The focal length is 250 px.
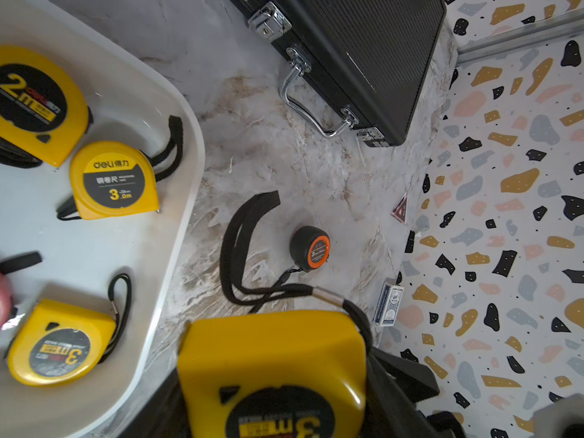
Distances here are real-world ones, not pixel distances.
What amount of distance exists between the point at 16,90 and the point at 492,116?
2.535ft

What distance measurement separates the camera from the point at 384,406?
68 millimetres

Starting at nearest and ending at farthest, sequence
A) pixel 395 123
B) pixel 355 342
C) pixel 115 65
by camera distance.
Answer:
pixel 355 342 → pixel 115 65 → pixel 395 123

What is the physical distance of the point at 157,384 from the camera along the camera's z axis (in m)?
0.072

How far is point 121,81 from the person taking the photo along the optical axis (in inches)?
6.68

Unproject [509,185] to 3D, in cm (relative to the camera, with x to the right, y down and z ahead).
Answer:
(45.8, -6.5, 55.0)

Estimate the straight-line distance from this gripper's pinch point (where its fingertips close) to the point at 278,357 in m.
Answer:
0.029

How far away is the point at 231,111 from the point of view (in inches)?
10.30

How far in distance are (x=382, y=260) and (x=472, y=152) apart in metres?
0.327

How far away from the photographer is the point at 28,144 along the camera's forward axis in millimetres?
148

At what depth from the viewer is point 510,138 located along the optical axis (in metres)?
0.561

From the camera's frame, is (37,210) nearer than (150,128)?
Yes

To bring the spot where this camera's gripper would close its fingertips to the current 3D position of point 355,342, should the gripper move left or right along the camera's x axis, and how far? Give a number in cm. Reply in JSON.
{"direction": "right", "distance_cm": 2.4}

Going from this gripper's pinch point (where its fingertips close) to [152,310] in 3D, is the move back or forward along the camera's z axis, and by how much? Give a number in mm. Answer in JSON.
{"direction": "forward", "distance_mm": 88}

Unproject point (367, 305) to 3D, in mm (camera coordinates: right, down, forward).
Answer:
(159, 174, 530)

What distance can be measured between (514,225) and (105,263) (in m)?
0.703

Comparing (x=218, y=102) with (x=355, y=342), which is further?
(x=218, y=102)

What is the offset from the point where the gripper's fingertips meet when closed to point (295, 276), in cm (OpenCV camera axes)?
(1.0, 2.7, 27.5)

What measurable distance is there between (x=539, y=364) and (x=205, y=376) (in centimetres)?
66.8

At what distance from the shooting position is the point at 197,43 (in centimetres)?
22.9

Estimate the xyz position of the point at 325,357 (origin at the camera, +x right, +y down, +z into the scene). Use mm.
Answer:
(10, 38, 71)

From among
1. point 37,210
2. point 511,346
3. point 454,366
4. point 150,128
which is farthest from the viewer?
point 454,366

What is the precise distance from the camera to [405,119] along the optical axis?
1.219 feet

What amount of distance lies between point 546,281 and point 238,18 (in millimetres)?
659

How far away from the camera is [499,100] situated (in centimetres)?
58.4

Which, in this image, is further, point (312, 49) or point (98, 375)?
point (312, 49)

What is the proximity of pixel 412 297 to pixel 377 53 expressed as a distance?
21.33 inches
